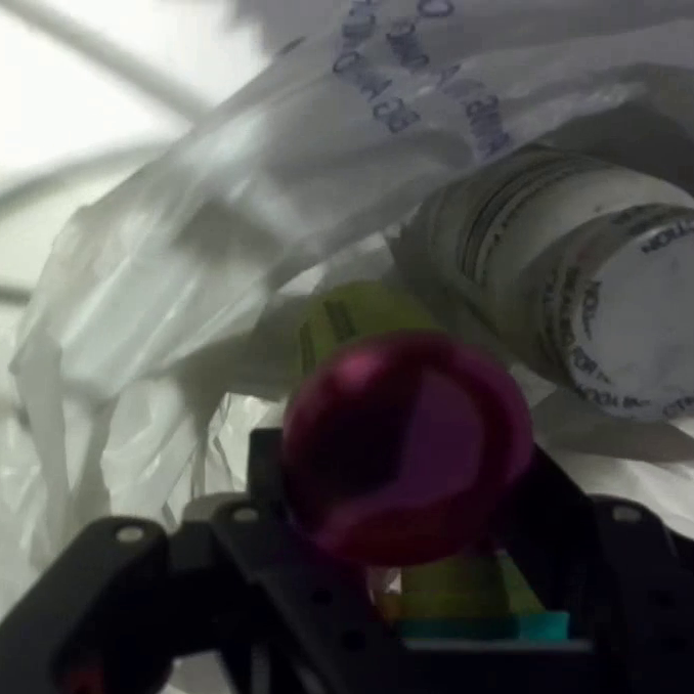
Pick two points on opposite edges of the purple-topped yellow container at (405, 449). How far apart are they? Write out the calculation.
Actual span ≈ 4.6 cm
Opposite edges: (302, 384), (495, 514)
Span in the image = sqrt((495 - 302)^2 + (514 - 384)^2) = 233 px
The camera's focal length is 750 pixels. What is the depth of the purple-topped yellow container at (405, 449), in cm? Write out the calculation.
Depth = focal length * actual span / span in the image = 750 * 4.6 / 233 = 14.8 cm
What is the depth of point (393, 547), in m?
0.148
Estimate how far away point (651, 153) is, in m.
0.163
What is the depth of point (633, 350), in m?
0.137
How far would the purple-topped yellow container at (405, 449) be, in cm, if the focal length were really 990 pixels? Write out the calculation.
Depth = focal length * actual span / span in the image = 990 * 4.6 / 233 = 19.5 cm
